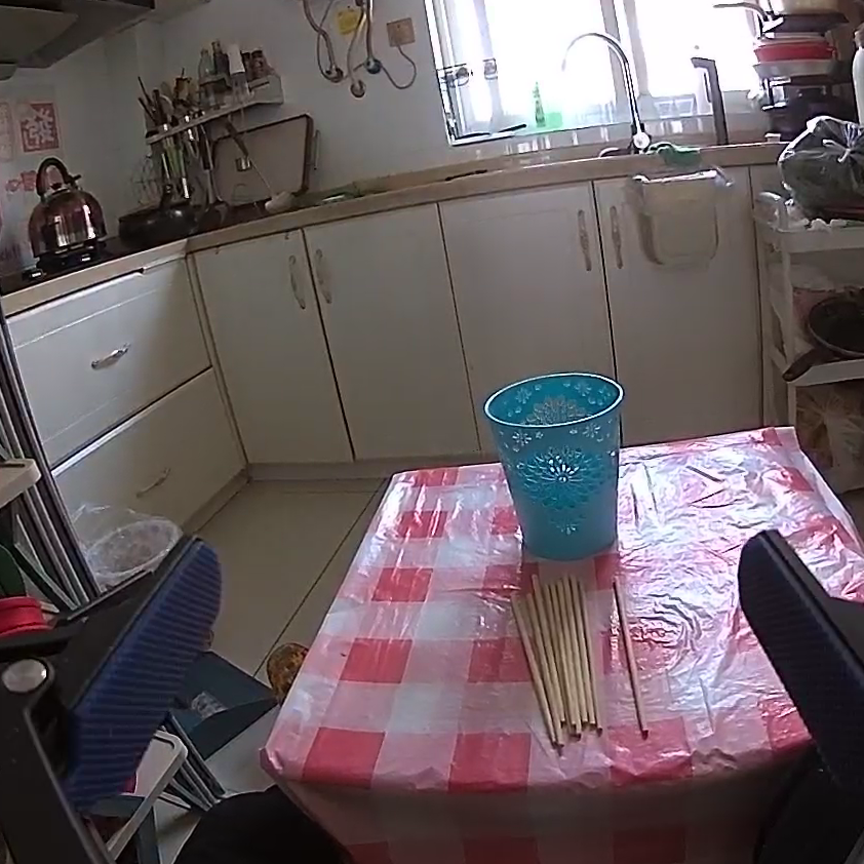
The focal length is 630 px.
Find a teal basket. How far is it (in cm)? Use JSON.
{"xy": [566, 476], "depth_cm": 58.1}
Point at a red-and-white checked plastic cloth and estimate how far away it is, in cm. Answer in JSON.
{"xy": [413, 745], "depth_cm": 40.3}
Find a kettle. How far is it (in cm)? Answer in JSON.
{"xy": [65, 222], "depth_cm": 143.6}
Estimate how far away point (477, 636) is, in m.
0.52
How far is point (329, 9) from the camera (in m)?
1.84
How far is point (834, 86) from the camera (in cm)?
144.4
